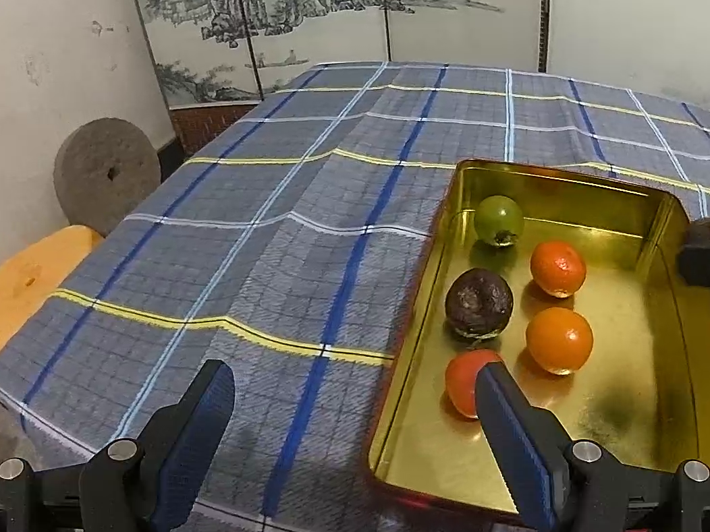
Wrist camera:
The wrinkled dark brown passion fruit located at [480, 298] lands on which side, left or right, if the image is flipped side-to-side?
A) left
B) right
A

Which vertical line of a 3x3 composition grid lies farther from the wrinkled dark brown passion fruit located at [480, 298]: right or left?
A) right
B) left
B

